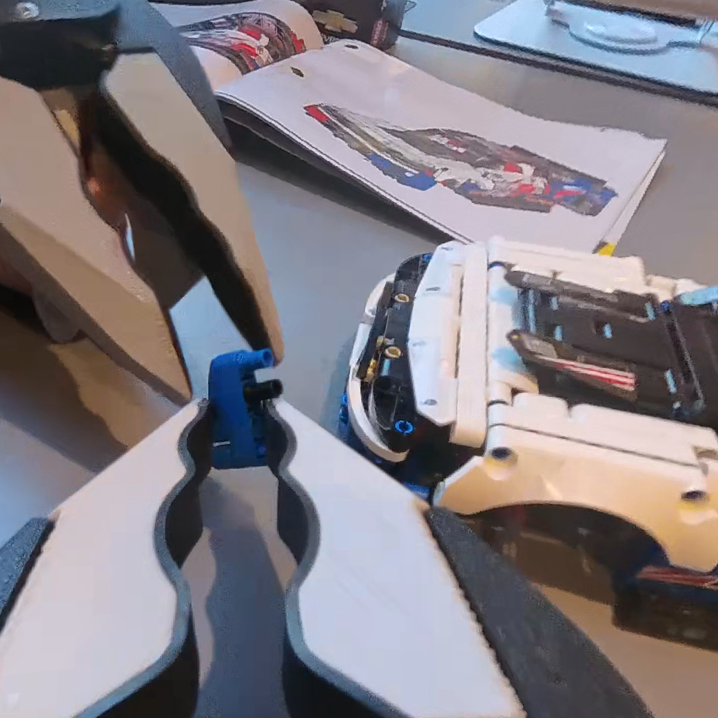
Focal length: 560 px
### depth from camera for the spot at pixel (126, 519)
Close to 8.4 cm.

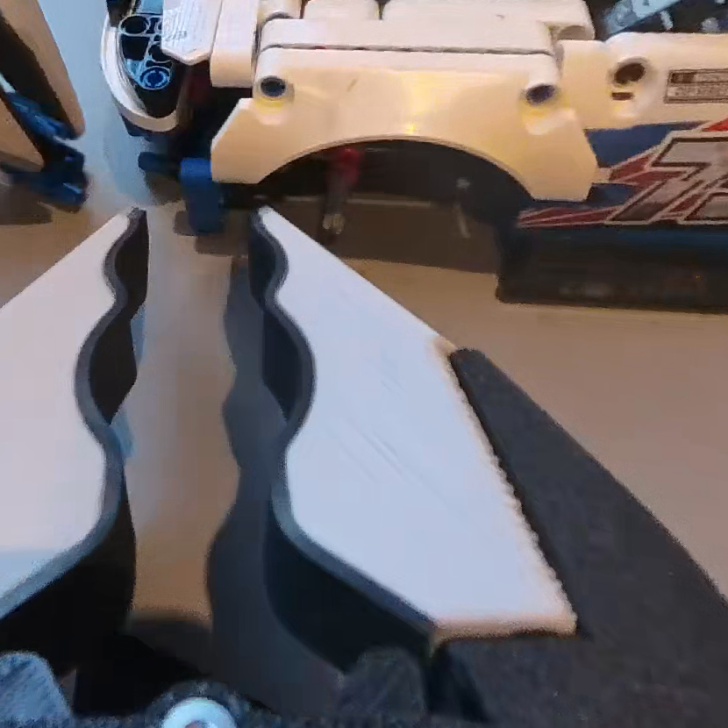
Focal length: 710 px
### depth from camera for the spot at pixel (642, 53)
Close to 13.5 cm.

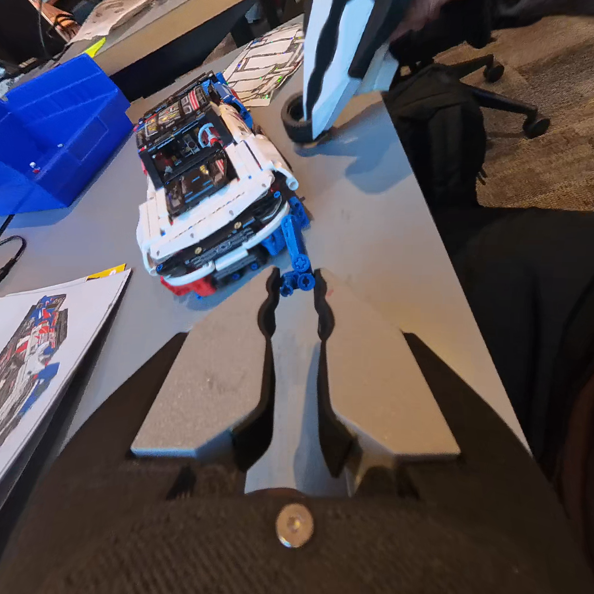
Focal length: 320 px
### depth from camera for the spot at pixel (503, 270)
Close to 26.5 cm.

